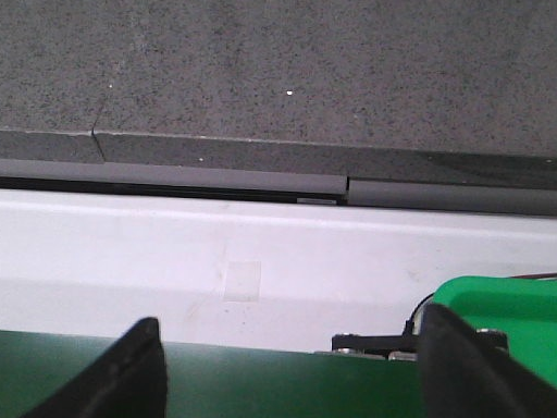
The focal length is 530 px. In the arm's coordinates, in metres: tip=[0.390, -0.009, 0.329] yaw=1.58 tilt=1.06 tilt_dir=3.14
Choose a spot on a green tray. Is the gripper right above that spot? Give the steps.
Green tray: at (549, 328)
Where the gripper would land: below the picture
Gap right in the picture ≈ 0.213 m
Gap up in the picture ≈ 0.156 m
Picture right, in the arm's axes = (cos(yaw), sin(yaw)) = (cos(1.58), sin(1.58)) = (-0.009, 1.000)
Picture up, in the arm's axes = (-sin(yaw), cos(yaw)) = (-1.000, -0.009)
Move = gap right * picture right + gap up * picture up = 0.213 * (-0.009, 1.000) + 0.156 * (-1.000, -0.009) = (-0.158, 0.212) m
Target = tip + move = (0.390, -0.009) + (-0.158, 0.212) = (0.232, 0.203) m
Distance to move = sqrt((-0.158)^2 + 0.212^2) = 0.264 m
Lined up (within 0.02 m)? 0.264 >= 0.02, so no
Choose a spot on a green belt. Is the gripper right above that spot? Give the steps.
Green belt: at (268, 415)
Where the gripper would land: below the picture
Gap right in the picture ≈ -0.014 m
Gap up in the picture ≈ 0.069 m
Picture right, in the arm's axes = (cos(yaw), sin(yaw)) = (cos(1.58), sin(1.58)) = (-0.009, 1.000)
Picture up, in the arm's axes = (-sin(yaw), cos(yaw)) = (-1.000, -0.009)
Move = gap right * picture right + gap up * picture up = -0.014 * (-0.009, 1.000) + 0.069 * (-1.000, -0.009) = (-0.069, -0.015) m
Target = tip + move = (0.390, -0.009) + (-0.069, -0.015) = (0.321, -0.024) m
Distance to move = sqrt((-0.069)^2 + (-0.015)^2) = 0.071 m
Lined up (within 0.02 m)? 0.071 >= 0.02, so no
